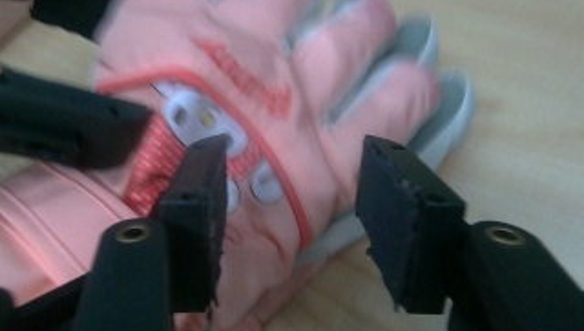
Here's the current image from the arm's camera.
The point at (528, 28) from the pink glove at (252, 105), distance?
16.1 centimeters.
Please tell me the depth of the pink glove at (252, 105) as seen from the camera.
11.3 centimeters.
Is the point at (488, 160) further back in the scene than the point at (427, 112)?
Yes.
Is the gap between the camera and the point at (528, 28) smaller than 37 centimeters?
Yes.
